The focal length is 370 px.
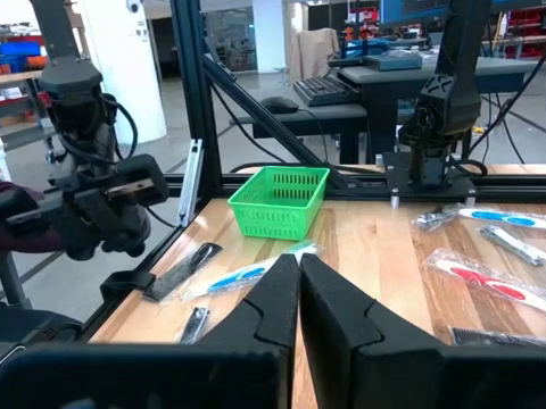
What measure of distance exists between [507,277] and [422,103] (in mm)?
260

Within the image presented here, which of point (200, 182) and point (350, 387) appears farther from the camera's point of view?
point (200, 182)

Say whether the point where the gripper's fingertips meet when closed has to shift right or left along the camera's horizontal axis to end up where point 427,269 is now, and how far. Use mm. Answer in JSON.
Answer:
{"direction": "right", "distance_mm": 166}

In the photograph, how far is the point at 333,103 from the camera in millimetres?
1029

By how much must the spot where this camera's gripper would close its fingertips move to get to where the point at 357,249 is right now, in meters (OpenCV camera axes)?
(0.100, 0.038, 0.363)

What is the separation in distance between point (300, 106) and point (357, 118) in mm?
170

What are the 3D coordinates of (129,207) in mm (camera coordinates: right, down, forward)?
(-148, 3, 376)

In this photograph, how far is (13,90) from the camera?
136.14 inches

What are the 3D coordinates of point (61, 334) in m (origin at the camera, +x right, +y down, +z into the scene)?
(-0.198, 0.122, 0.339)

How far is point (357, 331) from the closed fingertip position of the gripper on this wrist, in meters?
0.047

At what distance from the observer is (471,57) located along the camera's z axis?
1.596 ft

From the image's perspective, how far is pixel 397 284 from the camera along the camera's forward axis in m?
0.401

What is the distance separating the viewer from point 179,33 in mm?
551

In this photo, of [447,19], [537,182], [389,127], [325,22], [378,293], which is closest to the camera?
[378,293]

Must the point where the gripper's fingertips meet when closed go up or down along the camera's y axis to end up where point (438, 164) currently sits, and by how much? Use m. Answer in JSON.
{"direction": "up", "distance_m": 0.080}

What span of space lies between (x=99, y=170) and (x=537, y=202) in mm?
592

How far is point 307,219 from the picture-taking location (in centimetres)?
48.6

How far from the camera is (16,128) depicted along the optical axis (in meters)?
3.624

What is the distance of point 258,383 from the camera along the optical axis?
1.39 inches

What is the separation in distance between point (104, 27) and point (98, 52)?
0.241 m

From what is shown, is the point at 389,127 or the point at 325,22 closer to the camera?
the point at 389,127

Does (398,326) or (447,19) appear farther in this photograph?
(447,19)

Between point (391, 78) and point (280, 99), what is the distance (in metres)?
0.282

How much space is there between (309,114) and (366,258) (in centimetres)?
59.4

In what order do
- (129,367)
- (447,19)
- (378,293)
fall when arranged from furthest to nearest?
(447,19) → (378,293) → (129,367)

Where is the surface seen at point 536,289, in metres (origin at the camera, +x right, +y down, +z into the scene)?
(0.266, 0.086, 0.378)

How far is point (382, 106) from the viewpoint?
94.6cm
